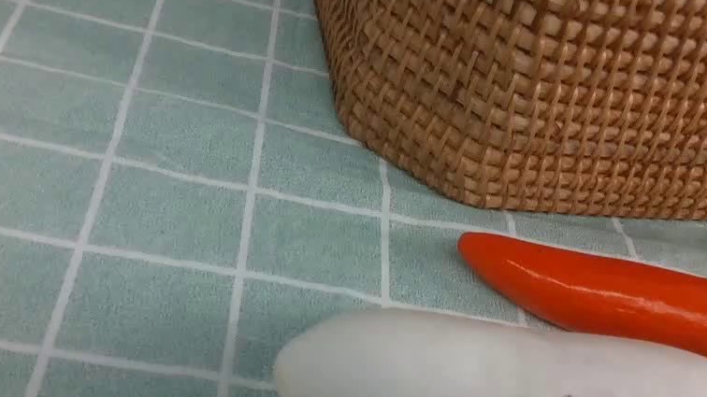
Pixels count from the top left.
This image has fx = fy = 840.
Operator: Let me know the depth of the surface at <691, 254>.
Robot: ~13.4 inches
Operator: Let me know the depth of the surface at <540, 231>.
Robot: ~12.6 inches
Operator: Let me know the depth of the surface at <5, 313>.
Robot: ~9.0 inches
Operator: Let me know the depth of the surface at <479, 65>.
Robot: ~11.5 inches
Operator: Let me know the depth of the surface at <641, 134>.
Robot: ~12.3 inches
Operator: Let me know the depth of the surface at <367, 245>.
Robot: ~11.4 inches
